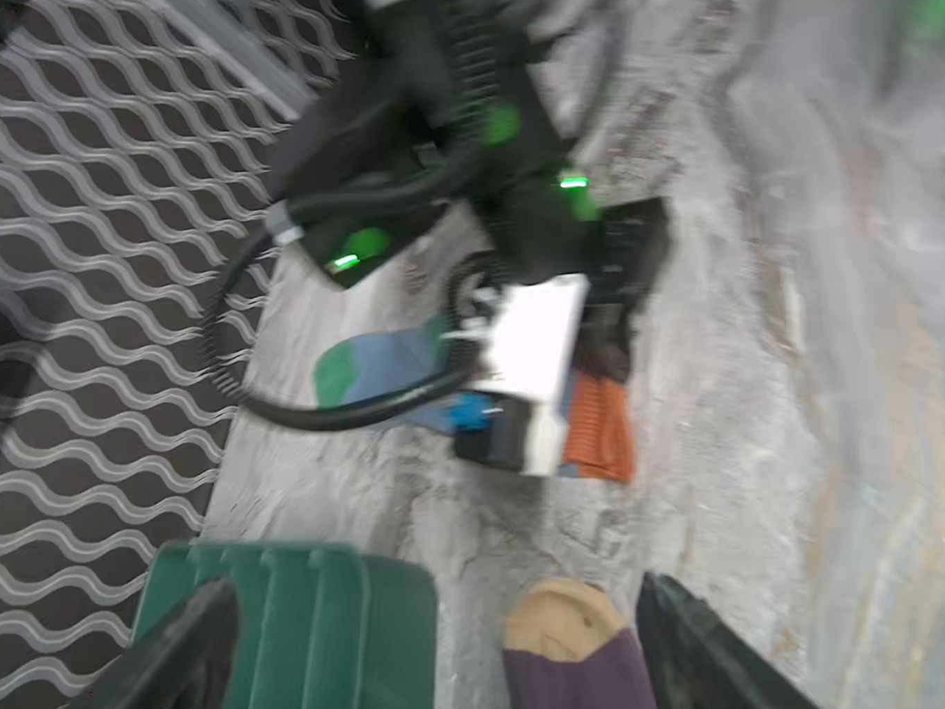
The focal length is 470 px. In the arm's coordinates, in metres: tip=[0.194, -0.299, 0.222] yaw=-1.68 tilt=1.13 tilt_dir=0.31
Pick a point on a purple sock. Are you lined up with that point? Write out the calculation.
Purple sock: at (584, 701)
Where the gripper would land if lowered straight down: (711, 616)
Offset right in the picture ≈ -0.071 m
Offset up in the picture ≈ -0.036 m
Picture right, in the arm's axes = (cos(yaw), sin(yaw)) = (cos(-1.68), sin(-1.68)) = (-0.109, -0.994)
Picture up, in the arm's axes = (-sin(yaw), cos(yaw)) = (0.994, -0.109)
Move = offset right · picture right + offset up · picture up = -0.071 · (-0.109, -0.994) + (-0.036) · (0.994, -0.109) = (-0.028, 0.074) m
Goal = tip + move = (0.194, -0.299) + (-0.028, 0.074) = (0.166, -0.225) m
Length of the move = √((-0.028)² + 0.074²) = 0.079 m
Lined up (within 0.02 m)? 0.079 ≥ 0.02, so no
